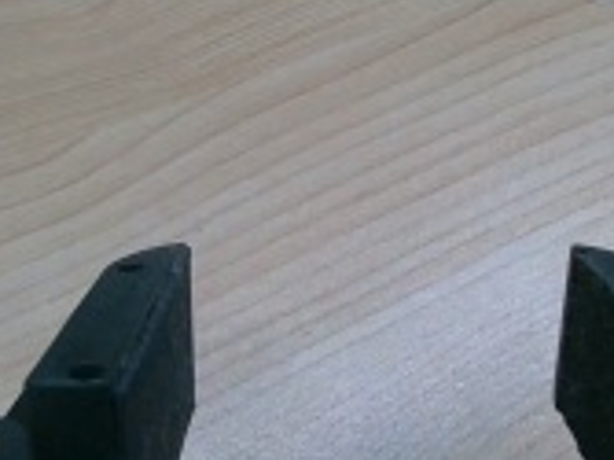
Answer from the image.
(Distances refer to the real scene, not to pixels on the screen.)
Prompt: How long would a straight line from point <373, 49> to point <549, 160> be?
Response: 5.5 cm

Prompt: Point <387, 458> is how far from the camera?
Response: 13.3 cm

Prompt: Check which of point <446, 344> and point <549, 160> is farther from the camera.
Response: point <549, 160>

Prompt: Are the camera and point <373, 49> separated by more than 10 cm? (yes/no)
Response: yes

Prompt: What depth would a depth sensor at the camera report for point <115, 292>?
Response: 8.8 cm

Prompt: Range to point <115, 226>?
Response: 16.7 cm

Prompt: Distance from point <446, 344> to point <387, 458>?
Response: 2.6 cm

